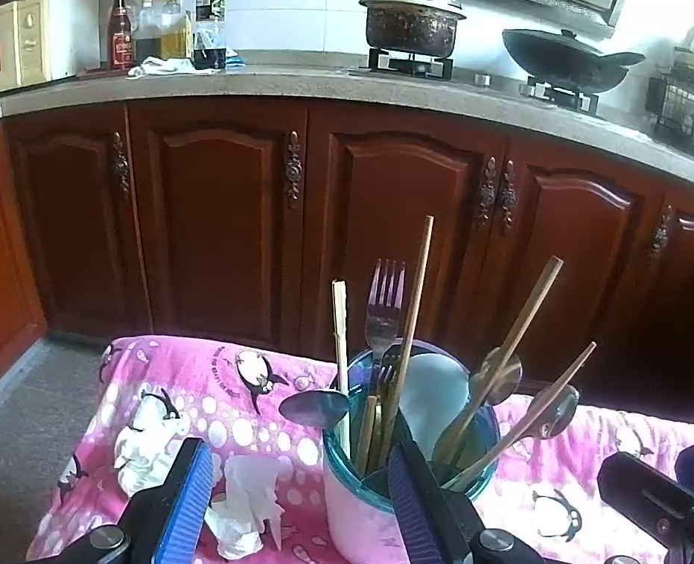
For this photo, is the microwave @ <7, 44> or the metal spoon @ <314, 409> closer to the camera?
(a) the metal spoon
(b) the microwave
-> a
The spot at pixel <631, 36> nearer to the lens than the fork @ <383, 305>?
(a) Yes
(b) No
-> b
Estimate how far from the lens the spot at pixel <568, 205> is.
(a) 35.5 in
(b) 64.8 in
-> a
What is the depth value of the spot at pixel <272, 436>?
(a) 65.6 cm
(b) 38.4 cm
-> b
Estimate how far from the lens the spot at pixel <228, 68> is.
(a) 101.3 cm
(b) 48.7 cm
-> a
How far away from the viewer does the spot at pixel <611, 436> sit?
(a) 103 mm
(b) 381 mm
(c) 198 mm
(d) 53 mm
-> b
